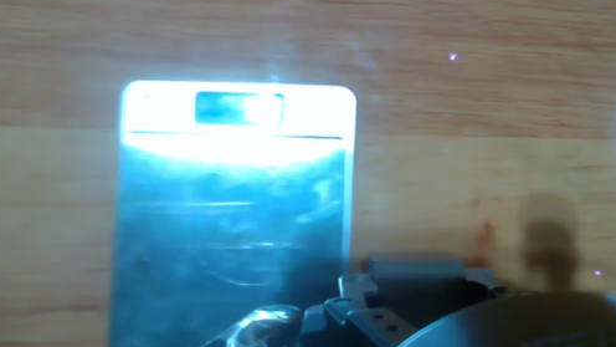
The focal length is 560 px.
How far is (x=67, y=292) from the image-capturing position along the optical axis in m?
0.264

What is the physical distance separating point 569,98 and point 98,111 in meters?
0.228

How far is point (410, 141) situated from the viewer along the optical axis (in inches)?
10.72

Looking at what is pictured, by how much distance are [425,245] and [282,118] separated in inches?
3.60

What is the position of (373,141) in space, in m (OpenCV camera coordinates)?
(0.032, -0.016, 0.272)

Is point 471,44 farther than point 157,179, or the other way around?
point 471,44

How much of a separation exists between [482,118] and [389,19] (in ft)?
0.219

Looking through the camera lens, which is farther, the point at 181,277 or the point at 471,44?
the point at 471,44

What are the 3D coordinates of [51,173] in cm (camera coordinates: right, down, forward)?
(-12.0, 0.0, 26.6)

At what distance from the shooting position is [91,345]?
264mm

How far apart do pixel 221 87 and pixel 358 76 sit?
66 mm

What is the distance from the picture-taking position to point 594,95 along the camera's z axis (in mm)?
276

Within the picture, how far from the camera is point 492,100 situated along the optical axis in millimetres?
274

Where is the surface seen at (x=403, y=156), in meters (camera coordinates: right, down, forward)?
(0.046, -0.008, 0.272)

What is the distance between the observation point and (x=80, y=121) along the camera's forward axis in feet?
0.877

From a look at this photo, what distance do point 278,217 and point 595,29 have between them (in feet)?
0.599

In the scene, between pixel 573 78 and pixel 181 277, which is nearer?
pixel 181 277

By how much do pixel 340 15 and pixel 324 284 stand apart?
12.9 centimetres

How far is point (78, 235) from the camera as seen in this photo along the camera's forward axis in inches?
10.45

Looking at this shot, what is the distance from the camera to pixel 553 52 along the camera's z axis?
10.88 inches

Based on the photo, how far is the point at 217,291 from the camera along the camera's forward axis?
25.2cm
